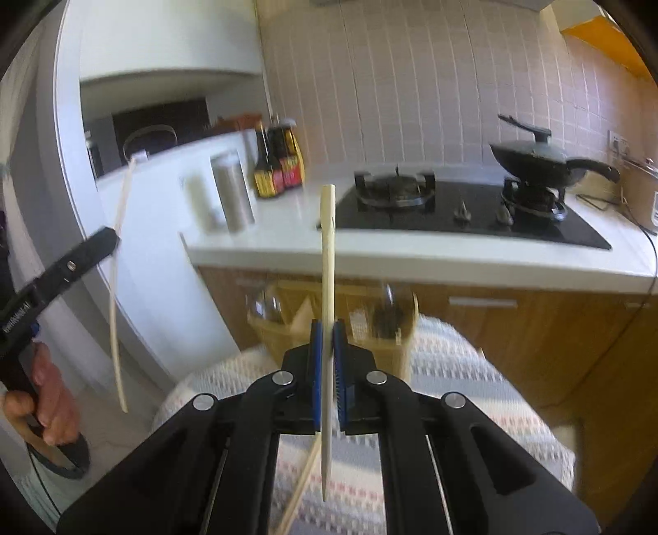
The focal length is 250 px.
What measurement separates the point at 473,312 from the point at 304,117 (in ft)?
2.891

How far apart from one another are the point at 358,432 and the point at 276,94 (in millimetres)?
1089

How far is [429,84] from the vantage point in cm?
64.7

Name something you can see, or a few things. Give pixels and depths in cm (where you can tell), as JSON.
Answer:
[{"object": "wok", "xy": [535, 161]}, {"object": "striped tablecloth", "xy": [473, 371], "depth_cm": 30.0}, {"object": "pale chopstick", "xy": [328, 255], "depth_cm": 12.3}, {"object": "gas stove", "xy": [432, 214], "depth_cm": 51.6}, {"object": "woven utensil basket", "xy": [272, 325], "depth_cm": 26.6}]

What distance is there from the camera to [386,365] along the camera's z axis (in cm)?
23.6

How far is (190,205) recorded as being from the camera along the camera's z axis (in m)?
0.589

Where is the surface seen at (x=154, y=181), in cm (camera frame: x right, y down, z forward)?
(-41.0, -20.4, 46.9)

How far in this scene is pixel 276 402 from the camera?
0.068 m

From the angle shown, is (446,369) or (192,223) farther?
(192,223)

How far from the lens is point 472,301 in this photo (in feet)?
1.337

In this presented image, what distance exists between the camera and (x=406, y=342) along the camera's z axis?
21.4 cm

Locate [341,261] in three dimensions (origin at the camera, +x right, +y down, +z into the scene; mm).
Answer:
(23, -12, 444)

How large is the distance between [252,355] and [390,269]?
0.282 metres

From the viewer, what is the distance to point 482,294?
1.296 feet

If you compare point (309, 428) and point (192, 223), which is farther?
point (192, 223)

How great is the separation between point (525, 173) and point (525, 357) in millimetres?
445

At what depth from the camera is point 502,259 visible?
13.57 inches
